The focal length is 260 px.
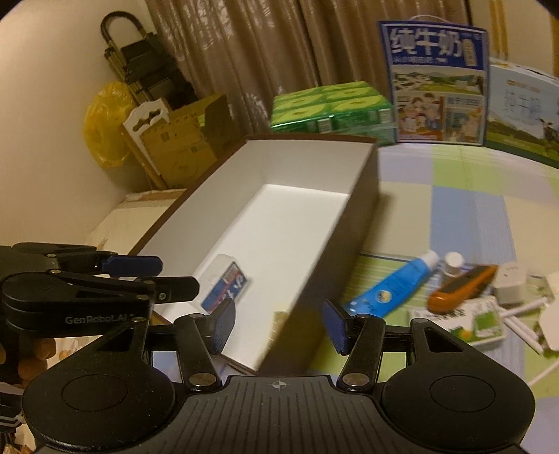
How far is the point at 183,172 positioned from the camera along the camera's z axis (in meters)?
1.203

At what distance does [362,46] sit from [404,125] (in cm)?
101.0

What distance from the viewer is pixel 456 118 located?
0.423 metres

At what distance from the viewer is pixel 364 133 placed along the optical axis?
1.645 ft

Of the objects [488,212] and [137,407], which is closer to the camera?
[137,407]

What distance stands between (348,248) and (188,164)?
1.071 metres

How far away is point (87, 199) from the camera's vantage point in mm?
1201

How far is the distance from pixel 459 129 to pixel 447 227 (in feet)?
0.920

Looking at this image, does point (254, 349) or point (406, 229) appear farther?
point (406, 229)

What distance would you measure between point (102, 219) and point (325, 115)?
4.713ft

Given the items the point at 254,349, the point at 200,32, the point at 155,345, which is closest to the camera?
the point at 155,345

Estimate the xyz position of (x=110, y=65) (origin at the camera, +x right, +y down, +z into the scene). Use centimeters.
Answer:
(-106.0, -109.4, 108.6)

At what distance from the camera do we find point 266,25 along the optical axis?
1.107 m

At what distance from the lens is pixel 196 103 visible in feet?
3.691

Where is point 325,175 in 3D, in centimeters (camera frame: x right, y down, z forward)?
(7.8, -11.4, 44.2)

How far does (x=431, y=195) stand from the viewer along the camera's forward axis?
39.5cm

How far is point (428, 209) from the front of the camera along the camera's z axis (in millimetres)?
376

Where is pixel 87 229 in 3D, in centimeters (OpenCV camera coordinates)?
(-113.4, -6.3, 122.8)

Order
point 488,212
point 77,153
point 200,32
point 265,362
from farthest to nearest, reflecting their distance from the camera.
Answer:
point 200,32 → point 77,153 → point 488,212 → point 265,362

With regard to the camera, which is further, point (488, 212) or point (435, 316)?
point (488, 212)

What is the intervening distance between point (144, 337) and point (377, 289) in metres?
0.288

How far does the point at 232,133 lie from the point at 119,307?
124.2 cm

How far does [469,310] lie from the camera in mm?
226
